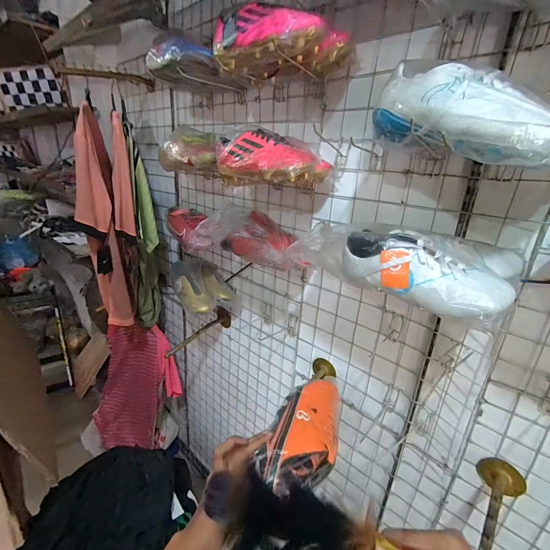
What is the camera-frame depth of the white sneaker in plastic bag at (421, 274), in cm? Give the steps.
Edges: (295, 241), (517, 293)
True size across the line of sight ≈ 38.3 cm
Size in the image = √((517 − 295)² + (293 − 241)²) = 228 px
Focal length ≈ 290 px
Distance from the camera = focal length × true size ÷ size in the image = 290 × 38.3 ÷ 228 = 48.7 cm
